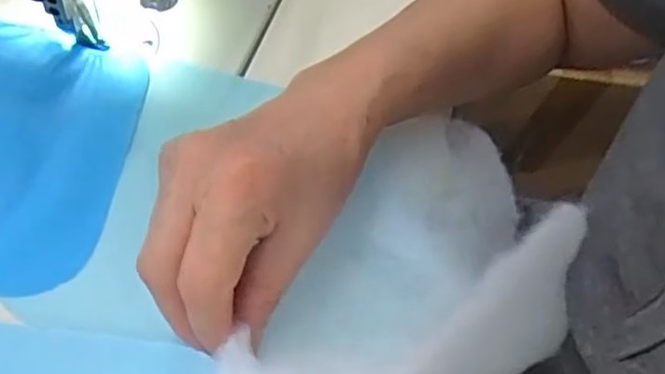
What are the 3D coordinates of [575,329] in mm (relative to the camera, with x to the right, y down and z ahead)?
(94, 57, 272)

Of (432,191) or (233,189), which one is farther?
(432,191)

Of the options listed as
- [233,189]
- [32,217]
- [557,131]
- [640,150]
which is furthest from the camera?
[557,131]

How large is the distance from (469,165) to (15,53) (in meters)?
0.258

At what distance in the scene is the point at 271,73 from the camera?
38.3cm

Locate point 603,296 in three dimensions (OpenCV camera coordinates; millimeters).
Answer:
(104, 43, 270)

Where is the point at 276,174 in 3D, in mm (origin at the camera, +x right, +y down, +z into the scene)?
(-21, -4, 227)

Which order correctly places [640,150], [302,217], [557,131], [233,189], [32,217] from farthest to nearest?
[557,131], [32,217], [640,150], [302,217], [233,189]

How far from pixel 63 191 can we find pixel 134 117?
0.184ft

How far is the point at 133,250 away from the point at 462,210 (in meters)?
0.159

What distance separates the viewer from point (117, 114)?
0.345 meters

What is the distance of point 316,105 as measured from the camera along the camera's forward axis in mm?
260

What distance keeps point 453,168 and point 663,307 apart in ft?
0.391

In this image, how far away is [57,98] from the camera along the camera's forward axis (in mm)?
343

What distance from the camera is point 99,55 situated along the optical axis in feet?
1.197

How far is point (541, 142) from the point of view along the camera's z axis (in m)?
0.804

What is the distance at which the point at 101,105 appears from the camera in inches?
13.61

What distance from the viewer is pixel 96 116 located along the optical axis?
0.343 metres

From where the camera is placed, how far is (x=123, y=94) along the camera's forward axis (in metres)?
0.350

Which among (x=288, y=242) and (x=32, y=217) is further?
(x=32, y=217)

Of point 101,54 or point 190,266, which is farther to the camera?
point 101,54

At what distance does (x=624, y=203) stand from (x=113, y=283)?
22.2cm

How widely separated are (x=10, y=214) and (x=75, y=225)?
0.110 feet
